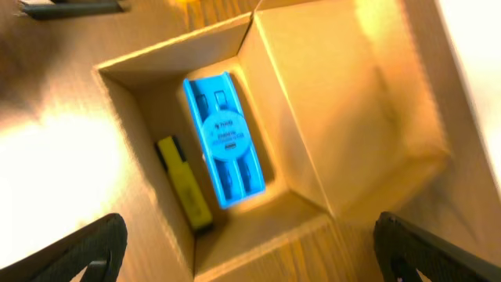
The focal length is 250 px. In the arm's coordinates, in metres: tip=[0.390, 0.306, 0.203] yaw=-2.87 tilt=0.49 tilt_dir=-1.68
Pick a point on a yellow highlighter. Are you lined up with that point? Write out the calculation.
Yellow highlighter: at (186, 187)
Spot straight below the gripper: (216, 177)
Gap right in the picture ≈ -0.031 m
Gap up in the picture ≈ -0.015 m
Picture right, in the arm's axes = (cos(yaw), sin(yaw)) = (cos(-2.87), sin(-2.87)) = (-0.963, -0.268)
Picture up, in the arm's axes = (-sin(yaw), cos(yaw)) = (0.268, -0.963)
Move = gap right × picture right + gap up × picture up = -0.031 × (-0.963, -0.268) + (-0.015) × (0.268, -0.963) = (0.026, 0.023) m
Goal = tip + move = (0.390, 0.306) + (0.026, 0.023) = (0.416, 0.329) m
Length of the move = √(0.026² + 0.023²) = 0.035 m
Lined up (within 0.02 m)? 0.035 ≥ 0.02, so no
